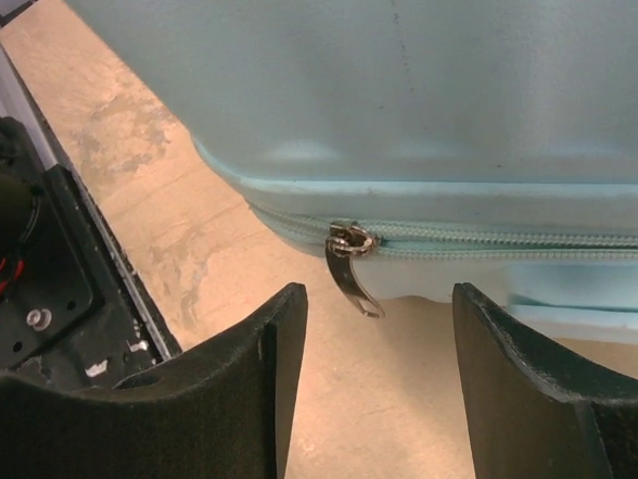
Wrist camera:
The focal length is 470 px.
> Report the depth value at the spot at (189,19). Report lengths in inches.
3.2 inches
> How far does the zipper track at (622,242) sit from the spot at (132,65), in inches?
4.6 inches
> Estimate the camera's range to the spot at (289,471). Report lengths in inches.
9.5 inches
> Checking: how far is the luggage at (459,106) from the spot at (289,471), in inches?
8.4 inches
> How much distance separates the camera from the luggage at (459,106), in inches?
3.4 inches
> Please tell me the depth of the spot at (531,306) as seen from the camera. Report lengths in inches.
5.7 inches
